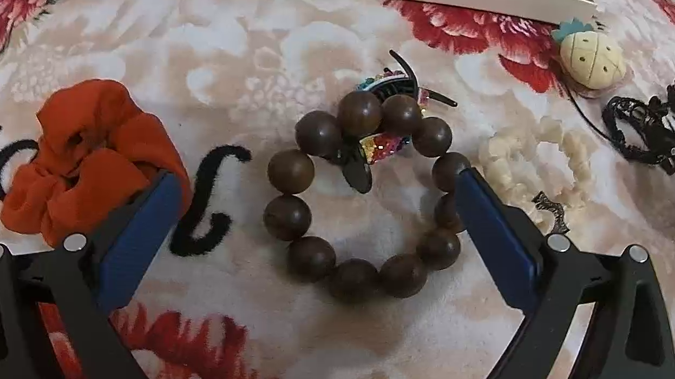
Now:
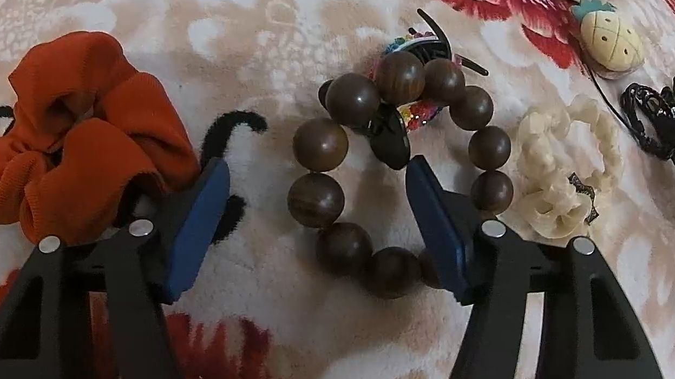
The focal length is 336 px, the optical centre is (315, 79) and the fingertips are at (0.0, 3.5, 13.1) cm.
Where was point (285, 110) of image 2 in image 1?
[267, 143]
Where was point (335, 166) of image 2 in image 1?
[303, 189]
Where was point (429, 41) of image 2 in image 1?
[398, 79]
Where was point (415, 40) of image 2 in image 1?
[385, 79]
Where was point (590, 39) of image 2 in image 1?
[569, 61]
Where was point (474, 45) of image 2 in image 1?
[447, 78]
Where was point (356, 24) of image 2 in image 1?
[334, 66]
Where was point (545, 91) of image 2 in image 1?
[519, 115]
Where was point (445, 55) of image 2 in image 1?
[411, 91]
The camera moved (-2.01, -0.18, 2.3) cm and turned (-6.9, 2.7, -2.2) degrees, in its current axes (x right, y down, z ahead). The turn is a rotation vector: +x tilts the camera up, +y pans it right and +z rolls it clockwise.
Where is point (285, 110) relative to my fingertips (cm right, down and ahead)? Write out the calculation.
In image 1: (267, 143)
Lens distortion: small
Corrected for the turn = (267, 143) rotated by (6.9, -2.7, 2.2) degrees = (250, 100)
Disparity in x = 250 − 285 = -35 px
Pixels from centre = 250 − 315 = -65 px
Depth = (focal length × move right − pixels from centre × move ahead) / disparity = (336 × (-2.01) − (-65) × 2.3) / (-35) = (-675.36 − (-149.5)) / (-35) = -525.86 / (-35) = 15.0 cm
Right of the camera = (x − centre x) × depth / focal length = (285 − 315) × 15.0 / 336 = -1.3 cm
Down from the camera = (y − centre y) × depth / focal length = (110 − 79) × 15.0 / 336 = 1.4 cm
From the fingertips = (right, down, depth) − fingertips = (-1.3, 1.4, 15.0) − (0.0, 3.5, 13.1) = (-1.3, -2.1, 1.9) cm
Would closing now pinch that exact spot? no
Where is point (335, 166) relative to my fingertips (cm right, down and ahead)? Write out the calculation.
In image 1: (303, 189)
Lens distortion: small
Corrected for the turn = (303, 189) rotated by (6.9, -2.7, 2.2) degrees = (284, 145)
Disparity in x = 284 − 335 = -51 px
Pixels from centre = 284 − 315 = -31 px
Depth = (focal length × move right − pixels from centre × move ahead) / disparity = (336 × (-2.01) − (-31) × 2.3) / (-51) = (-675.36 − (-71.3)) / (-51) = -604.06 / (-51) = 11.8 cm
Right of the camera = (x − centre x) × depth / focal length = (335 − 315) × 11.8 / 336 = 0.7 cm
Down from the camera = (y − centre y) × depth / focal length = (166 − 79) × 11.8 / 336 = 3.1 cm
From the fingertips = (right, down, depth) − fingertips = (0.7, 3.1, 11.8) − (0.0, 3.5, 13.1) = (0.7, -0.4, -1.3) cm
Would closing now pinch that exact spot? yes
